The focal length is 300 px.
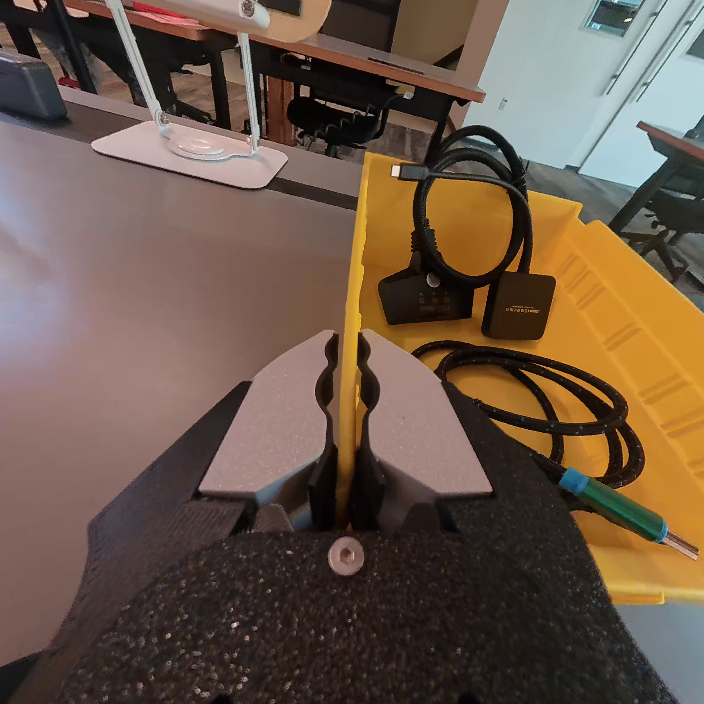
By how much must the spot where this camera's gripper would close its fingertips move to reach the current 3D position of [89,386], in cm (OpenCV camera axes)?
(-16.1, 3.0, 3.8)

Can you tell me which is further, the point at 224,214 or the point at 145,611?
the point at 224,214

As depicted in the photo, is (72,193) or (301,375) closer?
(301,375)

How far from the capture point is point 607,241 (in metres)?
0.238

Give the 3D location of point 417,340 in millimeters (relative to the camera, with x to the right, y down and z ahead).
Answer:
(57, -10, 257)

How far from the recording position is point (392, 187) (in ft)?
0.855

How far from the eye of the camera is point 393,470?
0.068 metres

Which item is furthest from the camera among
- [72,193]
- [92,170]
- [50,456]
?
[92,170]

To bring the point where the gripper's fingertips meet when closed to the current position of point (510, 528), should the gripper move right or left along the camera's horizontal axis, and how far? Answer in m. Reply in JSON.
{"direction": "right", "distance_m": 0.033}

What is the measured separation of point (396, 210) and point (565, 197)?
153.25 inches

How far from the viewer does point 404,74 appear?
4.014ft

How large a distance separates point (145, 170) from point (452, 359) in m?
0.436

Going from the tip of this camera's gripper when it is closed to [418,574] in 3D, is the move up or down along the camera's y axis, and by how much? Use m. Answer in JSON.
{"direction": "down", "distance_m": 0.044}

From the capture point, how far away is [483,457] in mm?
72

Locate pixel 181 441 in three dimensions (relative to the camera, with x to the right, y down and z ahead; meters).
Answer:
(-0.043, 0.022, 0.074)

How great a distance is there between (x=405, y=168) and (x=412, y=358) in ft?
0.560

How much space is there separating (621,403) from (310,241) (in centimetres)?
30.7

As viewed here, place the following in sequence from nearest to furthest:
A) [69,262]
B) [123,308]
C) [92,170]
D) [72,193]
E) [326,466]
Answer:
[326,466], [123,308], [69,262], [72,193], [92,170]

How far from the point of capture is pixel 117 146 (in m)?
0.391

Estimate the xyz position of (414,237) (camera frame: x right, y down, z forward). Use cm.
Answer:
(5.0, -9.1, 23.5)

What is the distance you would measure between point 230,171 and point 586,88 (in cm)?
487.6

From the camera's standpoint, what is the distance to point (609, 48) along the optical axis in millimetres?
3087

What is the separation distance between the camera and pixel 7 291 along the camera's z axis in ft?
0.711

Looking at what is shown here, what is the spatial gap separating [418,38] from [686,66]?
11.260ft

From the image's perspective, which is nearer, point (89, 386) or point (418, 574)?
point (418, 574)

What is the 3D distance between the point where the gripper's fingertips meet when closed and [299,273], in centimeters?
17.6

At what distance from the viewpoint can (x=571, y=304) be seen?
257 millimetres
